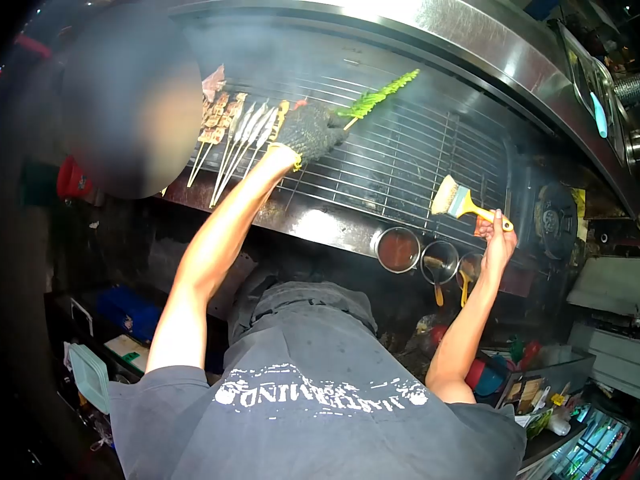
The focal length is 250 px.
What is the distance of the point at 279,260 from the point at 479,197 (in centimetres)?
117.7

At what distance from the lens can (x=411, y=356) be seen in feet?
4.940

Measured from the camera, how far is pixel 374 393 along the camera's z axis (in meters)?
0.257

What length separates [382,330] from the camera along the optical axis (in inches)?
61.72

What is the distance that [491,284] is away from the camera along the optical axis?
15.49 inches

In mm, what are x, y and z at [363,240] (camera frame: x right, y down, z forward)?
(134, 2, 762)

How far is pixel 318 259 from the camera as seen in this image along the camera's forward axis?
1511mm

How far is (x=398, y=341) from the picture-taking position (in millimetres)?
1555

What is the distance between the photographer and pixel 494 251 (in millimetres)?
395

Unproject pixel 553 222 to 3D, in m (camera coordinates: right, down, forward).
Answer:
(0.715, -0.057, 0.501)

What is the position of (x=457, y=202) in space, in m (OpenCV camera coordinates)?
(0.303, -0.083, 0.480)

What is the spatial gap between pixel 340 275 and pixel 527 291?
42.72 inches

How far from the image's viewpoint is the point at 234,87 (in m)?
0.628

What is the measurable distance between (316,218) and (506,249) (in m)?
0.529

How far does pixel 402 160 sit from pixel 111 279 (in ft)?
6.382

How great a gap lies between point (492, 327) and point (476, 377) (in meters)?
0.408

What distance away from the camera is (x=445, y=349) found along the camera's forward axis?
42.6 cm

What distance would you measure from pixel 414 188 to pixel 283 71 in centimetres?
48.3
